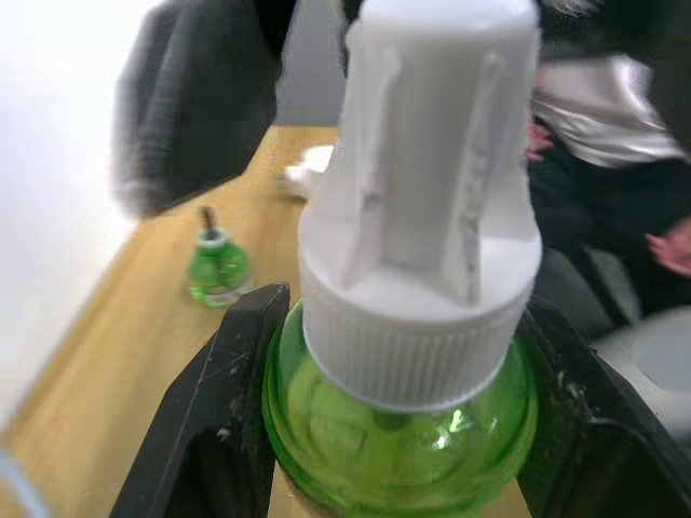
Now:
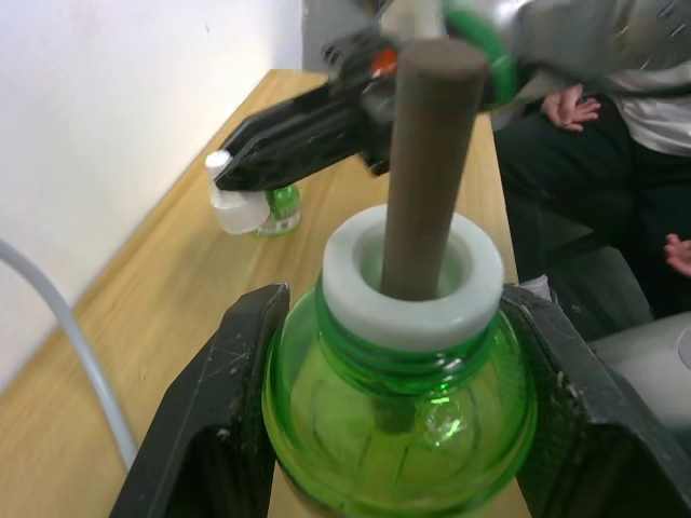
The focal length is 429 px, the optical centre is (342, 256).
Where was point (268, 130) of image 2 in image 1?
moved
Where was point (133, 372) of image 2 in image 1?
[89, 490]
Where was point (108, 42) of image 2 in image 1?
[33, 134]
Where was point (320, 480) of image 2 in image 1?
on the gripper
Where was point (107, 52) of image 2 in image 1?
[33, 143]
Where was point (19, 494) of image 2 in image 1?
out of view
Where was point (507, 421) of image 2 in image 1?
on the gripper
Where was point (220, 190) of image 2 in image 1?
moved
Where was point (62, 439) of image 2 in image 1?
out of view
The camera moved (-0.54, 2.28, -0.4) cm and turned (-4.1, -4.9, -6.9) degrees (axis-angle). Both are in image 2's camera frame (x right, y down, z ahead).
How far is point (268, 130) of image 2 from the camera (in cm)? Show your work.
Match in image 1: it moved, so can't triangulate
Depth: about 20.0 cm
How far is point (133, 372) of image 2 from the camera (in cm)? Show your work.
Match in image 1: (89, 490)
Lens distortion: small
Corrected for the turn = (89, 490) rotated by (4.1, 4.9, 6.9) degrees = (121, 415)
Disparity in y = 415 - 372 = 43 px
Pixels from centre = 415 - 256 = 159 px
Depth = (focal length * move down - pixels from centre * move ahead) / disparity = (429 * 2.28 - 159 * (-0.4)) / 43 = (978.12 - (-63.6)) / 43 = 1041.72 / 43 = 24.2 cm
